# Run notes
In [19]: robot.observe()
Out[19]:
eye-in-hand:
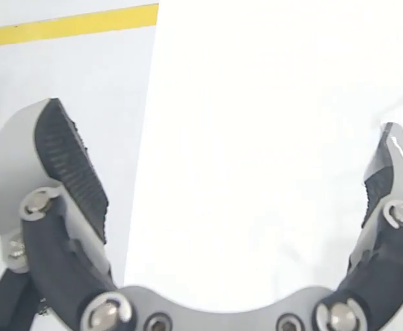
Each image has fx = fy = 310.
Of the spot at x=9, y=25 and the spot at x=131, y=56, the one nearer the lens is the spot at x=131, y=56.
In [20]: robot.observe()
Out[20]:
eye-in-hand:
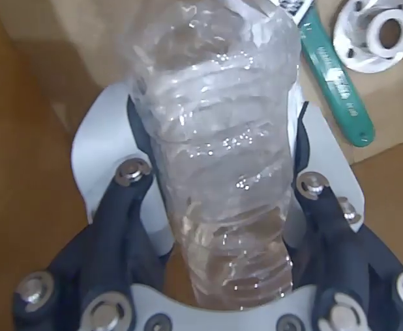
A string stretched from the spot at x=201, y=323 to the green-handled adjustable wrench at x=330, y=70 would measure 7.0 inches.
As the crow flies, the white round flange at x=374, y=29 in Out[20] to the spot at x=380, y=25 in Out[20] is 0.2 inches.
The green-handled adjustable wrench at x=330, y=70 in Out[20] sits 7.6 inches from the camera.
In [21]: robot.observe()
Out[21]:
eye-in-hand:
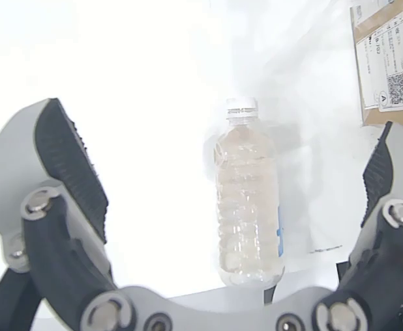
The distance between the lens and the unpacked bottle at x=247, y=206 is 11.5 inches.
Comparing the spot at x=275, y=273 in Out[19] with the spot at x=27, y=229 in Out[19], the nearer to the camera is the spot at x=27, y=229 in Out[19].
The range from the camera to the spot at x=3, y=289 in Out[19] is 3.3 inches.
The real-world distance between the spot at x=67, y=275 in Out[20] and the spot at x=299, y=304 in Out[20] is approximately 2.1 inches.
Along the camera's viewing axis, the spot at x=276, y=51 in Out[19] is 12.9 inches out.
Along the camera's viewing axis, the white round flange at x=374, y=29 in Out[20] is 6.8 inches out.
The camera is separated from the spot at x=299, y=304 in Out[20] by 2.6 inches.
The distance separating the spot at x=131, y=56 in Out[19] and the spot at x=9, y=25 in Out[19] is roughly 27.3 inches.
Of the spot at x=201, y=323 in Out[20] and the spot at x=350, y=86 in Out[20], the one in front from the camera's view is the spot at x=201, y=323 in Out[20].
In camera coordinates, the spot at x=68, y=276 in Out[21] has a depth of 3.0 inches.
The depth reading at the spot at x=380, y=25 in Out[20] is 6.8 inches.
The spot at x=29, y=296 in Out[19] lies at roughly 3.4 inches from the camera.
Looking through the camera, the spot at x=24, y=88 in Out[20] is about 7.0 inches away.
